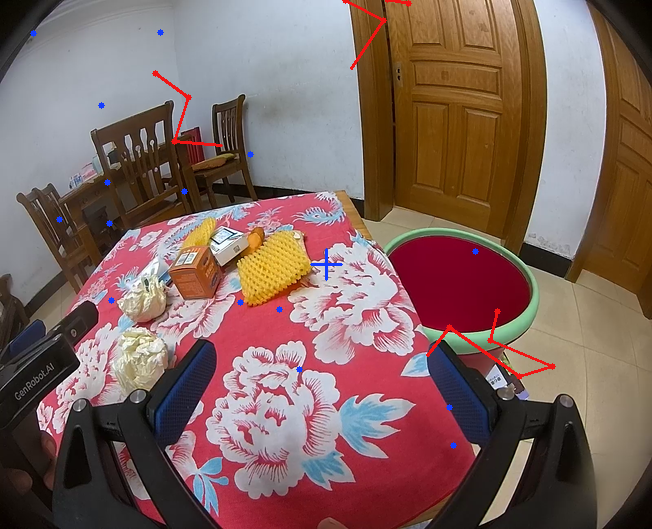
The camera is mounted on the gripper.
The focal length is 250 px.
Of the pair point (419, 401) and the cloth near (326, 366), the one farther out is the cloth near (326, 366).
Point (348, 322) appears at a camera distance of 237 millimetres.
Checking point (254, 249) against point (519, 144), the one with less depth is point (254, 249).
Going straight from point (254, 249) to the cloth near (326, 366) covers 196 millimetres.
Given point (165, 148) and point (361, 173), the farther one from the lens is point (361, 173).
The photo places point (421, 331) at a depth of 218 millimetres.
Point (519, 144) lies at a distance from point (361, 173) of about 982 millimetres.
